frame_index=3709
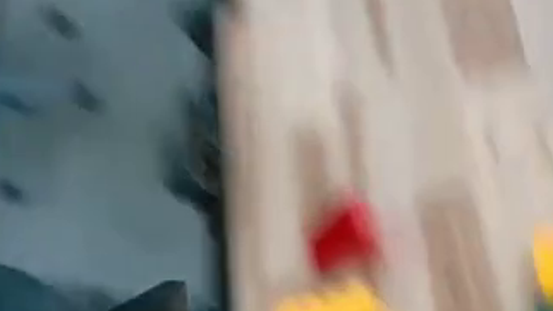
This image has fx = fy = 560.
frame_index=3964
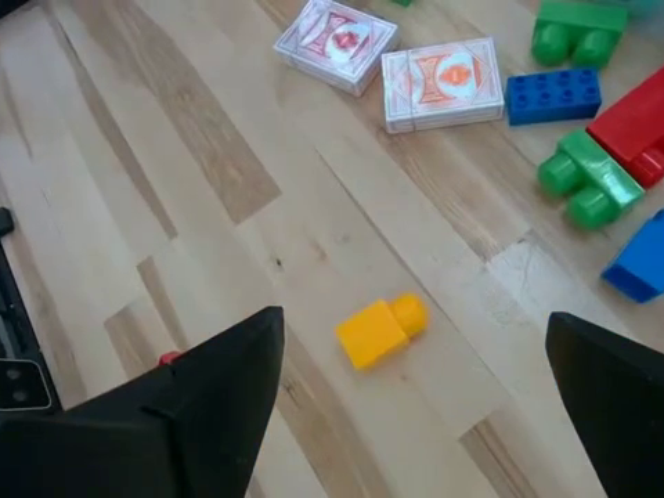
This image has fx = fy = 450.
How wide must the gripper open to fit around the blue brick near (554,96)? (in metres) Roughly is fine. 0.04 metres
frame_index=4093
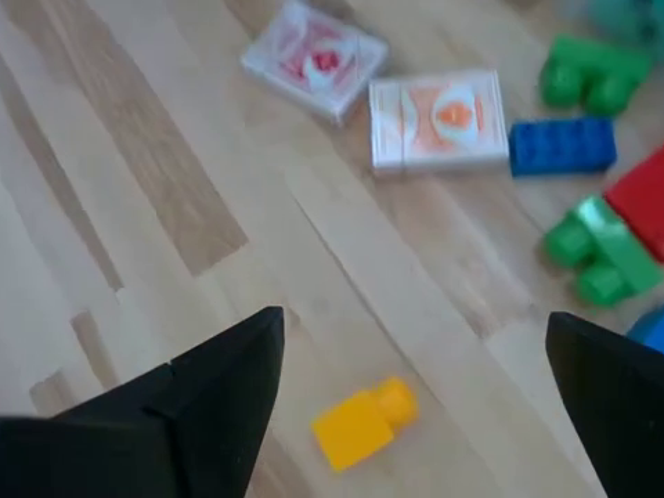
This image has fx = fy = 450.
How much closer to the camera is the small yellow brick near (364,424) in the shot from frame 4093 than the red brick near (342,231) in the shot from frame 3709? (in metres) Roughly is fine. 0.13 metres
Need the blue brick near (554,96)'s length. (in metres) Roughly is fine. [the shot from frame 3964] 0.07 metres
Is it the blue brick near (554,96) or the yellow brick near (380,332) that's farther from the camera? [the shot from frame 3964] the blue brick
